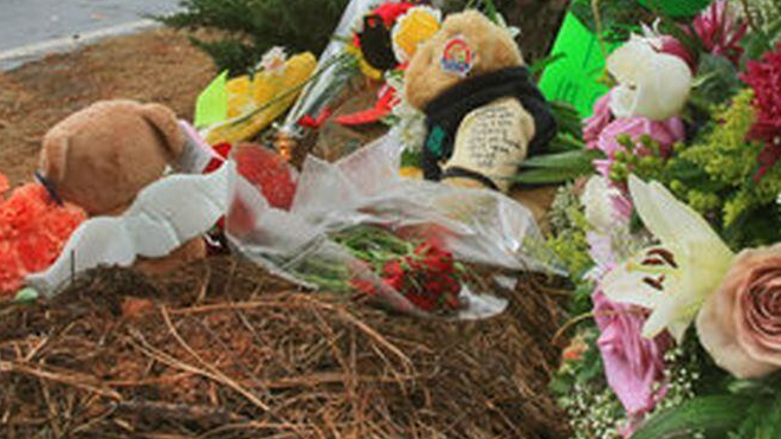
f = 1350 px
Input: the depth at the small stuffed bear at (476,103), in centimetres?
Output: Around 164.6 centimetres
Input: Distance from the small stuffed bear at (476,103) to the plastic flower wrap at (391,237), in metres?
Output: Around 0.281 metres
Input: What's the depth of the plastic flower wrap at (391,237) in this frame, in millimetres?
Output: Around 1419 millimetres
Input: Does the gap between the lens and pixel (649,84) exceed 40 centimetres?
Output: Yes
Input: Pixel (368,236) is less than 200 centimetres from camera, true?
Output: Yes
